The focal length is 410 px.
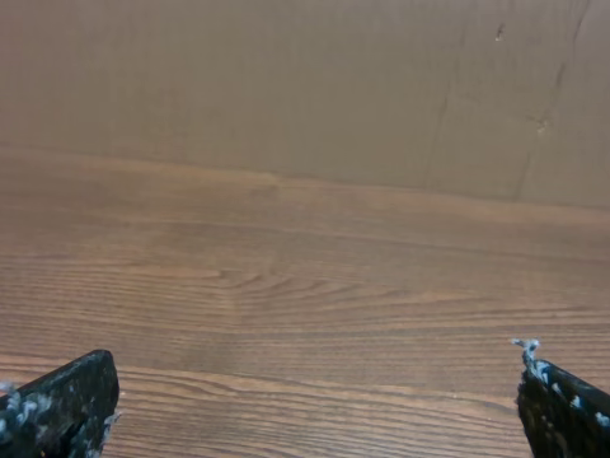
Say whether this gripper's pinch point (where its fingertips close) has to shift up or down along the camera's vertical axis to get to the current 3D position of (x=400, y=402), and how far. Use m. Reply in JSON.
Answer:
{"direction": "down", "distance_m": 0.090}

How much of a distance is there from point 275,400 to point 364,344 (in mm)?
90

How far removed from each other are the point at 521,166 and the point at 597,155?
0.112 meters

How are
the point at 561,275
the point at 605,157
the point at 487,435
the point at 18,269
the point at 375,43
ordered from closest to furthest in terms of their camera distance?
the point at 487,435, the point at 18,269, the point at 561,275, the point at 375,43, the point at 605,157

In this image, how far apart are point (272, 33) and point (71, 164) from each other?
33.3 centimetres

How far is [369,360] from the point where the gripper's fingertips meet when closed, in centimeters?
24.3

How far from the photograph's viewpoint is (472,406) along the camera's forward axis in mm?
292

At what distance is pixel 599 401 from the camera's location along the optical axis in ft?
0.227

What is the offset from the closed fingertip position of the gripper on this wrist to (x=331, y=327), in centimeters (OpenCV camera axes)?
(1.9, 5.0, 25.6)

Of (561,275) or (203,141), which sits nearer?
(561,275)

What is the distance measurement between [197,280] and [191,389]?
0.403ft

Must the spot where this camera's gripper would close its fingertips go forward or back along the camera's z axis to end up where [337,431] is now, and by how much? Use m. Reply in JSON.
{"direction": "forward", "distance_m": 0.173}

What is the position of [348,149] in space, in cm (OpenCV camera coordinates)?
(6.5, -11.7, 60.8)

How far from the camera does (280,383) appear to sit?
0.977 feet

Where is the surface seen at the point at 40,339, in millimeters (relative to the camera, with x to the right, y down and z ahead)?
(-199, 83, 317)

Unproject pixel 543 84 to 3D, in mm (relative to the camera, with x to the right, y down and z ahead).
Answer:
(327, -198, 548)

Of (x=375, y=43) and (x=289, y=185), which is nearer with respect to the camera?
(x=375, y=43)

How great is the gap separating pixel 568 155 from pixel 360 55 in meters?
0.344

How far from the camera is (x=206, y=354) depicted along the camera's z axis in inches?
12.46

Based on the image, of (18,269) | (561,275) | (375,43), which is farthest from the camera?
(375,43)

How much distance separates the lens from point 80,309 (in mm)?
347

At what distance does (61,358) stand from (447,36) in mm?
547

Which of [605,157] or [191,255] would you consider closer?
[191,255]

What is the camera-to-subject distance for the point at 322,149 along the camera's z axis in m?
0.611

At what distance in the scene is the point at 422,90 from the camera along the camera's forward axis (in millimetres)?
563

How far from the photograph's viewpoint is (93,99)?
597 millimetres

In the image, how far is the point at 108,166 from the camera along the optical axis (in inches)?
23.58
